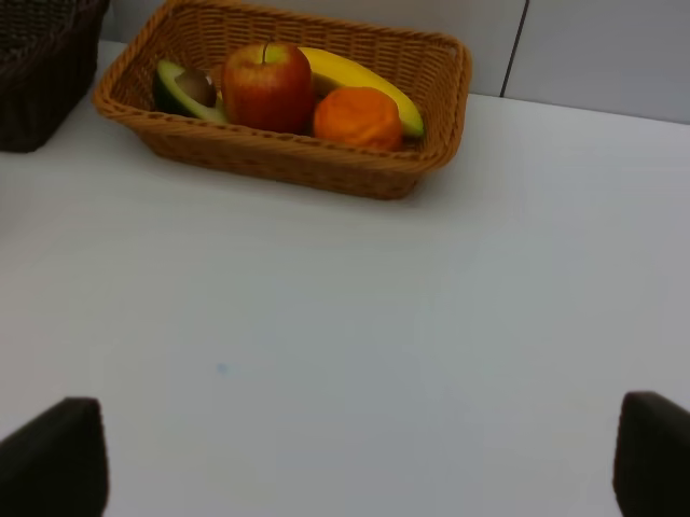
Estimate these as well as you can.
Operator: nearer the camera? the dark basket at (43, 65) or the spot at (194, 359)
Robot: the spot at (194, 359)
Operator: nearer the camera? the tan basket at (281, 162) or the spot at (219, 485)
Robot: the spot at (219, 485)
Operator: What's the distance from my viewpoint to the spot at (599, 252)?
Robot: around 53.2 centimetres
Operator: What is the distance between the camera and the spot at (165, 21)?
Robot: around 60.2 centimetres
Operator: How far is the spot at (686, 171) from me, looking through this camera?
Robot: around 61.0 centimetres
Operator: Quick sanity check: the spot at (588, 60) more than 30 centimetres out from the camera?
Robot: yes
